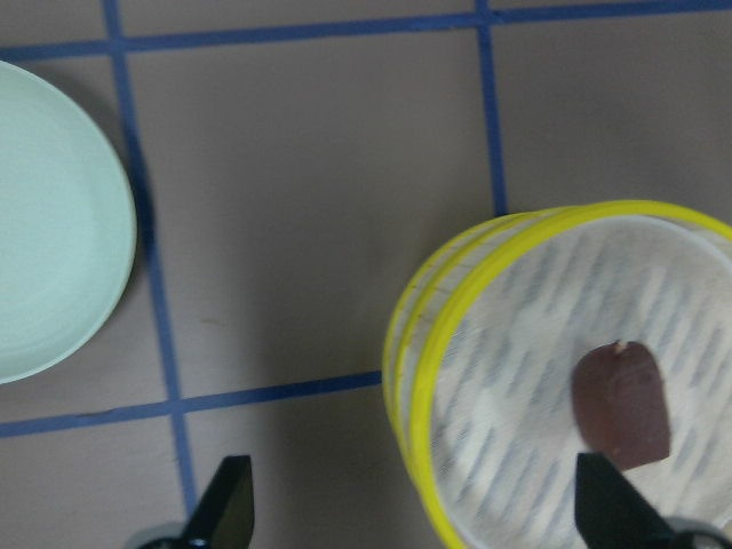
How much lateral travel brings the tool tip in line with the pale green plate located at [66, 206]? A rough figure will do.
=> Centering the tool tip on the pale green plate located at [66, 206] calls for a sideways translation of 22 centimetres left.
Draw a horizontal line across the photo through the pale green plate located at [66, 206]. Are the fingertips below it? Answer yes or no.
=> Yes.
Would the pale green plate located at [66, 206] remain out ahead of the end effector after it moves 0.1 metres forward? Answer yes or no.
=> Yes.
